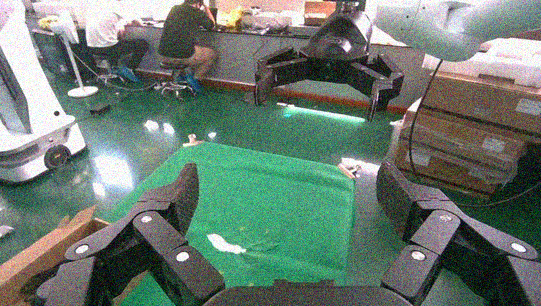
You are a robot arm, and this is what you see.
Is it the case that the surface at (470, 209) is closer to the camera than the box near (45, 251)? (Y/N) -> N
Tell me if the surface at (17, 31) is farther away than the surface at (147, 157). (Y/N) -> N
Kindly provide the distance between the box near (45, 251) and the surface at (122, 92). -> Approx. 3.45 metres
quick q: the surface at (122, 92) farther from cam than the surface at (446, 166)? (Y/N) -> Y
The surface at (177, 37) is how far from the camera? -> Approx. 3.08 metres
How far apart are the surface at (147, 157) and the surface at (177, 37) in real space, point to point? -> Approx. 1.56 metres
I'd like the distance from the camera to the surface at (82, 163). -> Approx. 2.20 metres
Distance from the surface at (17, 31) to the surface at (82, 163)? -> Approx. 0.97 metres
